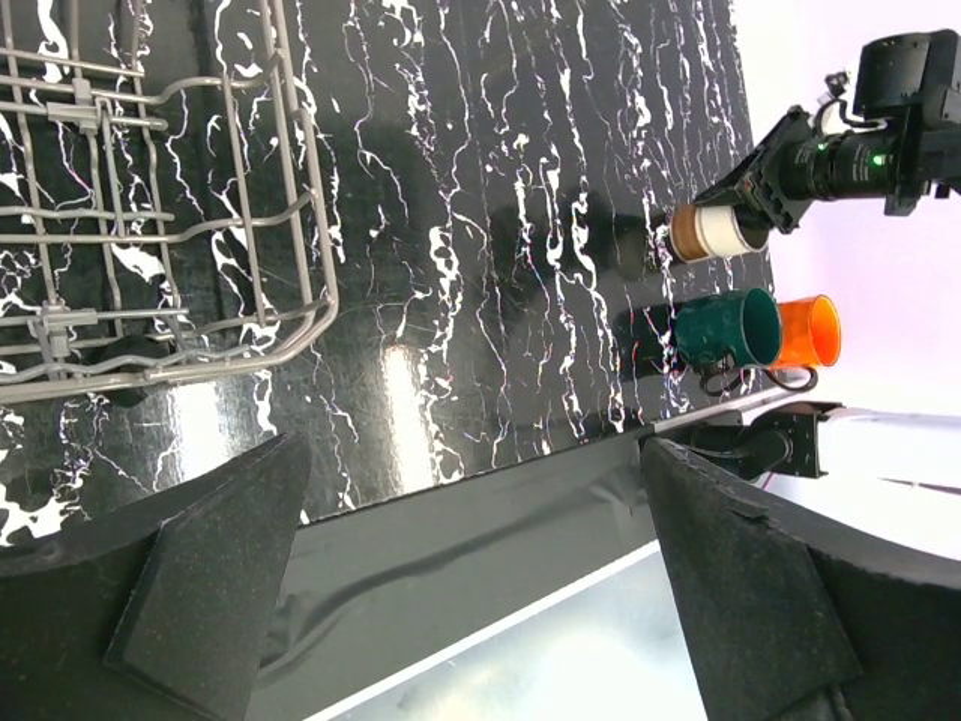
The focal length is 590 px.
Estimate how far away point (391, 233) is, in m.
0.45
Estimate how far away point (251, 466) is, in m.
0.11
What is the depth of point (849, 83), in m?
0.56
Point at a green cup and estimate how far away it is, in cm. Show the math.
Location: (736, 323)
Edges: (674, 334), (782, 325)
Apparent size = √((782 - 674)² + (334 - 325)²) = 108 px
True size ≈ 11.6 cm
Distance = focal length · true size / apparent size = 590 · 11.6 / 108 = 63.4 cm
